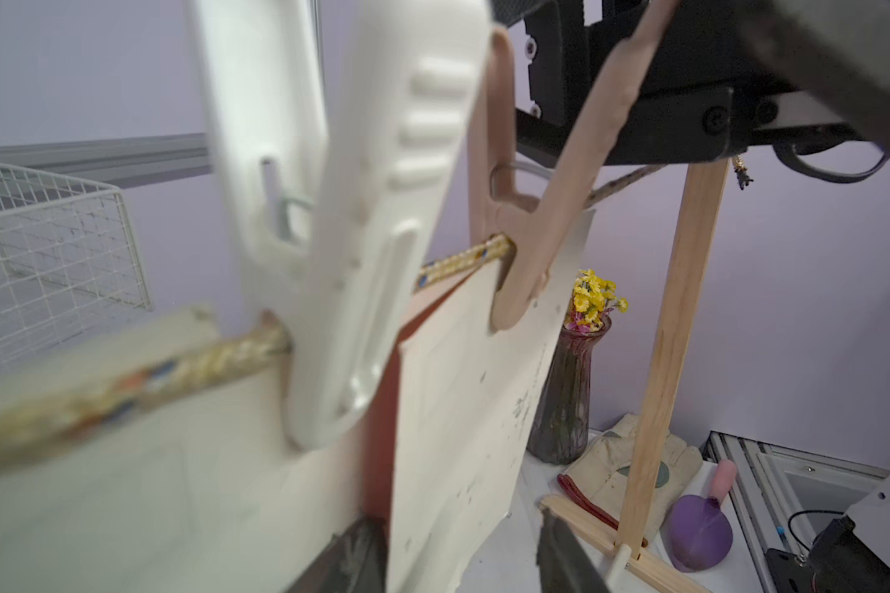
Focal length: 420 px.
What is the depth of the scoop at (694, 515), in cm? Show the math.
Real size ≈ 7.4 cm
Edges: (668, 514), (726, 517)
Size in pixels = √((726 - 668)² + (517 - 514)²) = 58 px
Depth = focal length · real size / size in pixels = 420 · 7.4 / 58 = 53.6 cm
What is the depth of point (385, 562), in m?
0.078
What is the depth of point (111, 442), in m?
0.044
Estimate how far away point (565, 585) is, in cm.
7.5
